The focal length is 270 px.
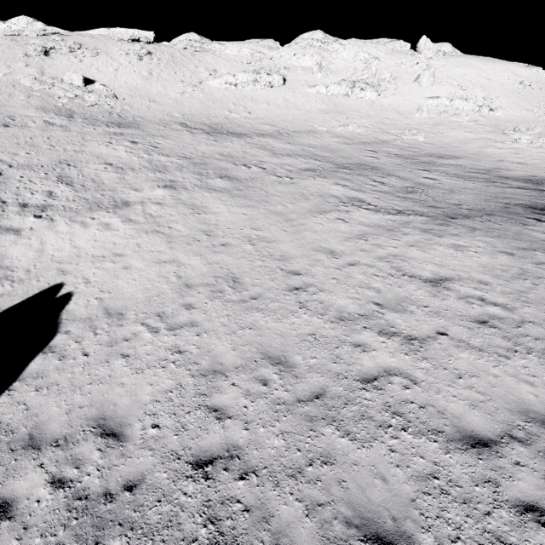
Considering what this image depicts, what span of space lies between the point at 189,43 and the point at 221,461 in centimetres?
6854

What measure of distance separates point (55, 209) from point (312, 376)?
16.1m

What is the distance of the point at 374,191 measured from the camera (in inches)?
704

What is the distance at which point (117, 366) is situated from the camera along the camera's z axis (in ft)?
25.0

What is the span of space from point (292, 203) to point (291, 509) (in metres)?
14.3

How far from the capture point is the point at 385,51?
5309 centimetres

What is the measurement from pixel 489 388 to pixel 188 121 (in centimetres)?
3813

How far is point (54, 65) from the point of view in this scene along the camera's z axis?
35875mm

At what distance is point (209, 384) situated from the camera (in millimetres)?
7043

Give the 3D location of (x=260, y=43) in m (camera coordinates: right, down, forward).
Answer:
(-2.63, -48.77, 58.12)

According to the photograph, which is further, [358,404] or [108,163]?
[108,163]

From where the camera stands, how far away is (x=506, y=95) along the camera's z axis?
1668 inches

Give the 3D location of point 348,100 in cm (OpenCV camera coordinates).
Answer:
(1215, -2749, 4344)

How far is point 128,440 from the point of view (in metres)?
6.03

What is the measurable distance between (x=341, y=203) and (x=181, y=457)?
14.6 m

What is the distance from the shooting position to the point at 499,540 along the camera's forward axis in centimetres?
426

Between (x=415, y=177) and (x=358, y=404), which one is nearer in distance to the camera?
(x=358, y=404)

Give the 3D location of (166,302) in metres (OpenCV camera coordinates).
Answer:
(-3.78, 1.08, 9.72)

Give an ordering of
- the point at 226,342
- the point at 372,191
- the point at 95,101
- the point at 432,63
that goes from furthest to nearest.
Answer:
the point at 432,63 → the point at 95,101 → the point at 372,191 → the point at 226,342

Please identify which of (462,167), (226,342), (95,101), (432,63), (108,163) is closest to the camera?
(226,342)

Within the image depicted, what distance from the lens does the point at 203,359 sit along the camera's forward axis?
7.67 meters

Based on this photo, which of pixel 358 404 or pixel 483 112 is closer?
pixel 358 404

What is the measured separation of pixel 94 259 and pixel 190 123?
90.9 feet
